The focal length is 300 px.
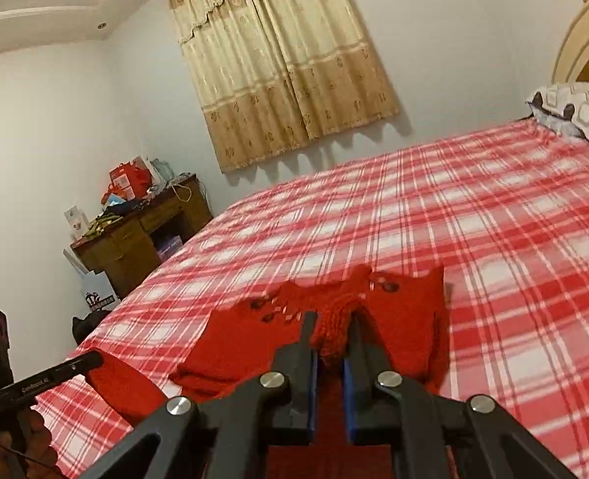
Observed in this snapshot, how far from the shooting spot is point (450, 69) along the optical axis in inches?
65.04

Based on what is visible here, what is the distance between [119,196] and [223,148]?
98.2 cm

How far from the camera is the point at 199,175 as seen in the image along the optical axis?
104.82 inches

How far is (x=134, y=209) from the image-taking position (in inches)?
76.76

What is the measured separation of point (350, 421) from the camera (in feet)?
0.224

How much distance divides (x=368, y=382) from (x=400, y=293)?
1.157 feet

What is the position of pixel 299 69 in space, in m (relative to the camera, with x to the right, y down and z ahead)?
(0.009, -1.217, 1.950)

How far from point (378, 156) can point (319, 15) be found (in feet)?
4.199

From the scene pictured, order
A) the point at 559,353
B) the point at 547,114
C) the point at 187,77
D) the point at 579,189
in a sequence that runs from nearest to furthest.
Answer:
the point at 559,353
the point at 579,189
the point at 547,114
the point at 187,77

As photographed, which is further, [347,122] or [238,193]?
[238,193]

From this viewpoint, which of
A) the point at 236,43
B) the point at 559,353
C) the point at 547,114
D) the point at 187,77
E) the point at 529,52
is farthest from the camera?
the point at 187,77

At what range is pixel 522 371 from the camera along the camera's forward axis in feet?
0.708

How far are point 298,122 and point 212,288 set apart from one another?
169.5 cm

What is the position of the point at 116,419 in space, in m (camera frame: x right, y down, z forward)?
(-0.311, 0.299, 0.383)

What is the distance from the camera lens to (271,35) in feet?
6.142

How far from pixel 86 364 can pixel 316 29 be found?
224.6cm

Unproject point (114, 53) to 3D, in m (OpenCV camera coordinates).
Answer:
(-1.955, -1.930, 2.333)

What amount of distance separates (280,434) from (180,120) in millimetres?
2841

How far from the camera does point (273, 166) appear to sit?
94.93 inches

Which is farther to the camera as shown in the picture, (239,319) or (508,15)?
(508,15)

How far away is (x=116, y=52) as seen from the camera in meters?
2.321

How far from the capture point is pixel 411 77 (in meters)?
1.780

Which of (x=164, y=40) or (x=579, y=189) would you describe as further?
(x=164, y=40)
